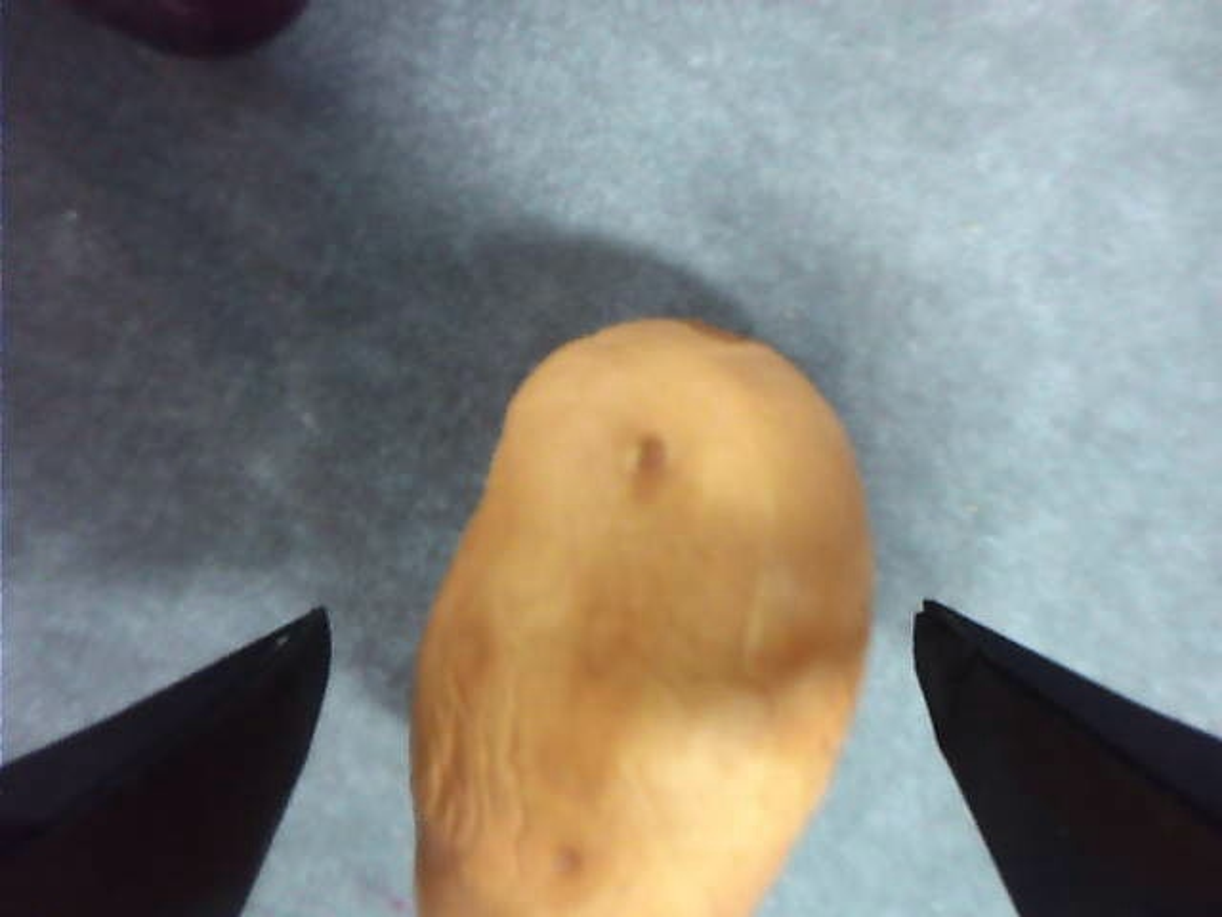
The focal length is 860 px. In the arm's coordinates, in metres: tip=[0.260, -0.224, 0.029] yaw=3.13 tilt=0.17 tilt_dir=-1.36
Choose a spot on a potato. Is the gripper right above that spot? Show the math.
Potato: pixel (650, 612)
Going straight down, the gripper lands at: (624, 635)
Error right in the image ≈ 0.004 m
Error up in the image ≈ 0.016 m
Image right, in the arm's axes = (cos(yaw), sin(yaw)) = (cos(3.13), sin(3.13)) = (-1.000, 0.012)
Image up, in the arm's axes = (-sin(yaw), cos(yaw)) = (-0.012, -1.000)
Move = error right × image right + error up × image up = 0.004 × (-1.000, 0.012) + 0.016 × (-0.012, -1.000) = (-0.004, -0.016) m
New position = tip + move = (0.260, -0.224) + (-0.004, -0.016) = (0.256, -0.240) m
Distance to move = √((-0.004)² + (-0.016)²) = 0.016 m
Lined up (within 0.02 m)? 0.016 < 0.02, so yes
